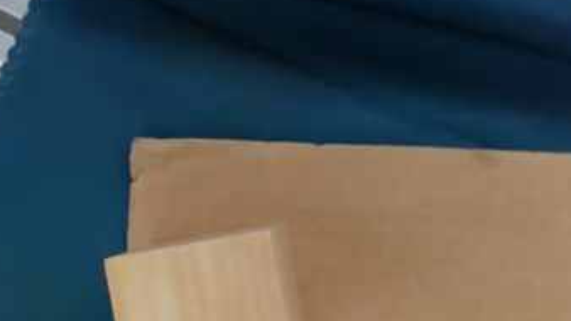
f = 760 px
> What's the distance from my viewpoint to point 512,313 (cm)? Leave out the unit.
30.7
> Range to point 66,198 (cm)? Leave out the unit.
32.4
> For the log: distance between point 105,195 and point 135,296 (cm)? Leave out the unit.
11.5
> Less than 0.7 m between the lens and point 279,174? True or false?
True.
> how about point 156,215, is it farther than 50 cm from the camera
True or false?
False.
